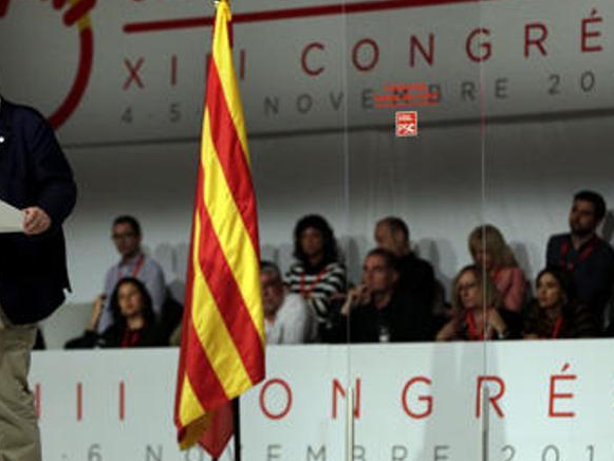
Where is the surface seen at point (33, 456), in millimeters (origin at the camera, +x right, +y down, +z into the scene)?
(-702, 579, 7893)

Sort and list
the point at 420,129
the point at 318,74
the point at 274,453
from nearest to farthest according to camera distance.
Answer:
the point at 420,129
the point at 274,453
the point at 318,74

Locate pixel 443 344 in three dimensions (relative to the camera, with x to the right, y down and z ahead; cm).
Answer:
(43, 36, 963)

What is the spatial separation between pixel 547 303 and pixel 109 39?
11.3ft

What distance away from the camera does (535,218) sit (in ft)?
42.0

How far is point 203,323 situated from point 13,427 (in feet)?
5.32

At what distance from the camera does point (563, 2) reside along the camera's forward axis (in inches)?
493

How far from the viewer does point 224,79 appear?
9644 millimetres

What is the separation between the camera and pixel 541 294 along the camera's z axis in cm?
1204

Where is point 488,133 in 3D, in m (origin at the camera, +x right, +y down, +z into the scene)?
(0.77, -0.41, 12.94)

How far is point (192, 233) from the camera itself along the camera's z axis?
958 cm

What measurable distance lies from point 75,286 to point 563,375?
4.86 metres

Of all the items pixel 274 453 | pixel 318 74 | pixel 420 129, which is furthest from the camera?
pixel 318 74

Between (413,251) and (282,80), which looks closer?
(413,251)

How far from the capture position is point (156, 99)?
47.6 ft

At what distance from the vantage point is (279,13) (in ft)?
45.4

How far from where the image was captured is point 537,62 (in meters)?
12.7

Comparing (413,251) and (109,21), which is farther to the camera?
(109,21)

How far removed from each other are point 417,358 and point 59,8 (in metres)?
5.29

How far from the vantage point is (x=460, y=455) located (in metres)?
9.46

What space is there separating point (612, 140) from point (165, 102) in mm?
2552

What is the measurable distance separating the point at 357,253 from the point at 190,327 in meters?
0.72

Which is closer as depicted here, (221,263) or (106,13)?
(221,263)
